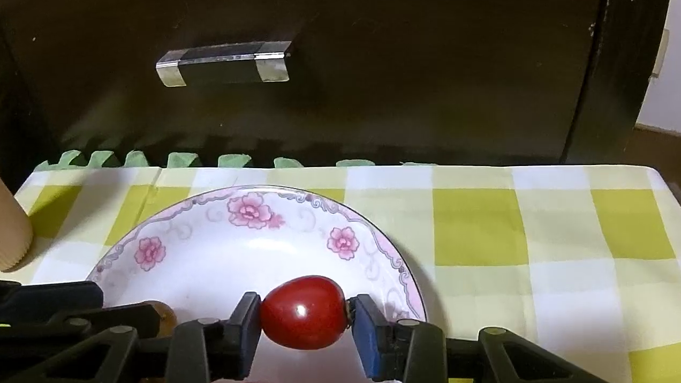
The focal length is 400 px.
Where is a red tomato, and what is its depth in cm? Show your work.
Position in the image: (304, 315)
Endpoints: (298, 278), (307, 349)
Span in pixels = sqrt((307 - 298)**2 + (349 - 278)**2) = 72 px
True span ~ 2.5 cm
Distance from the camera = focal length * true span / span in pixels = 400 * 2.5 / 72 = 13.9 cm
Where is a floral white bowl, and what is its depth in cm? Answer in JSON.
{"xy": [218, 245], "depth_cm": 23.0}
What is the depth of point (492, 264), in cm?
20.3
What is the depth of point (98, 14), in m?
0.232
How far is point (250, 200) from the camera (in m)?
0.228
